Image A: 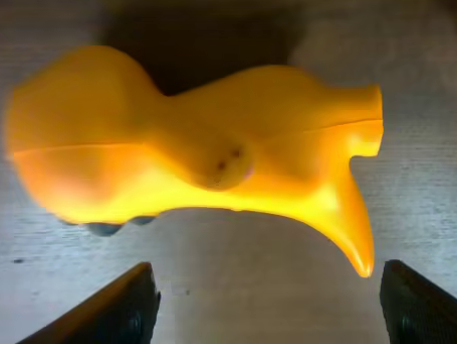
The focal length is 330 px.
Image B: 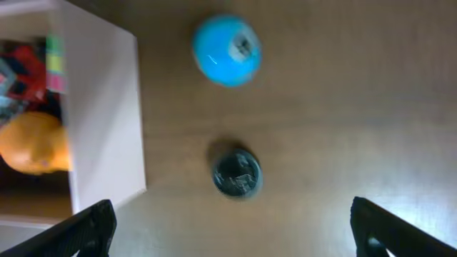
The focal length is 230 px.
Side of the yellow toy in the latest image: left.
